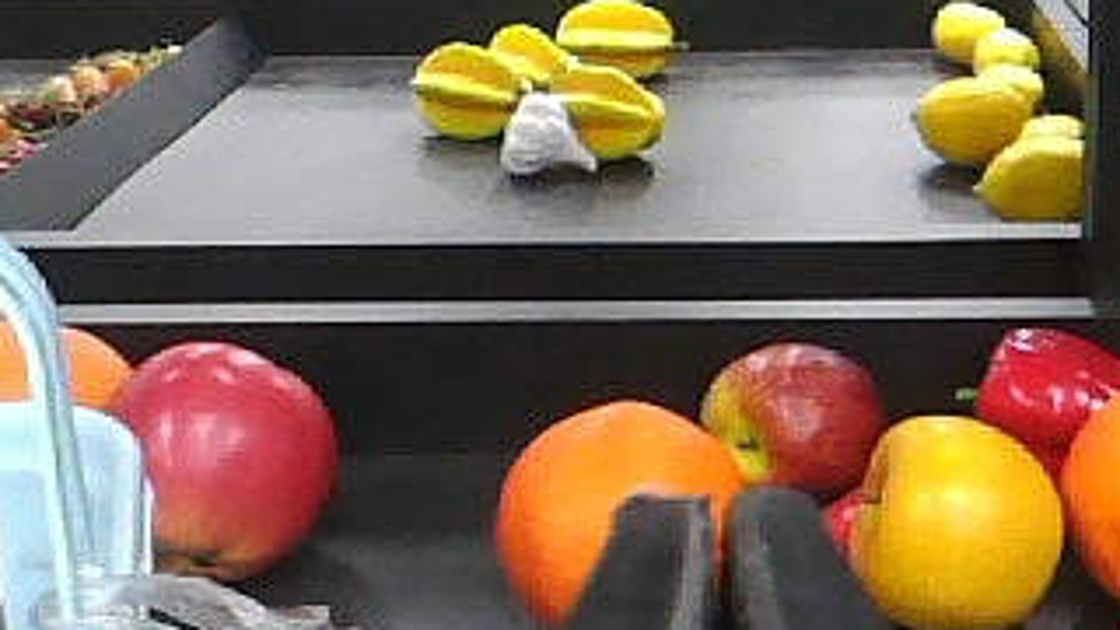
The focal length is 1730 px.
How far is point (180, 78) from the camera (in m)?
1.41
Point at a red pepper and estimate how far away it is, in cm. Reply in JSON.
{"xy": [1055, 393], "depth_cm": 74.4}
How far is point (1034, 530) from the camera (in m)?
0.64
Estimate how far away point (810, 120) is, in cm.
137.0
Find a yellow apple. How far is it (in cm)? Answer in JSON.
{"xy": [964, 523], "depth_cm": 63.5}
